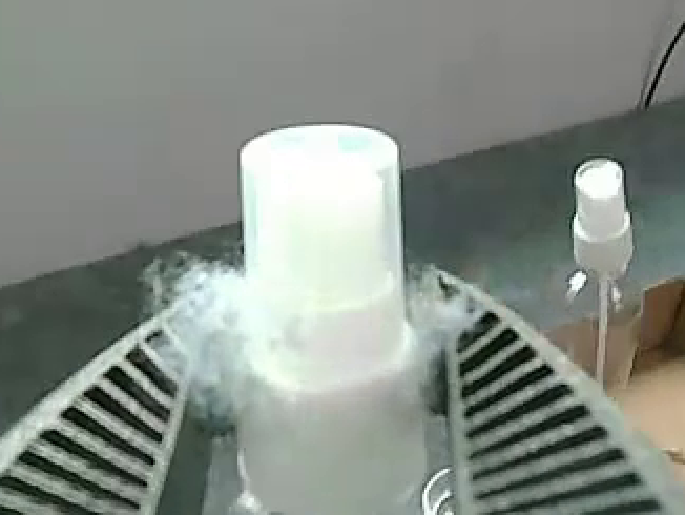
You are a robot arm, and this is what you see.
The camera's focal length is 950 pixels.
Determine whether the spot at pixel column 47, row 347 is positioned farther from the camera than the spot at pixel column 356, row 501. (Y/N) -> Y
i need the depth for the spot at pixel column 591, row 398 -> approx. 0.105 m
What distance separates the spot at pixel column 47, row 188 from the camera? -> approx. 0.524 m
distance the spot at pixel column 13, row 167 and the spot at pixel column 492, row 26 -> approx. 0.329 m
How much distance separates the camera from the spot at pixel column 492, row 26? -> approx. 0.638 m
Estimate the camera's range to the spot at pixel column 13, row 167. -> approx. 0.506 m
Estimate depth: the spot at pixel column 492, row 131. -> approx. 0.694 m
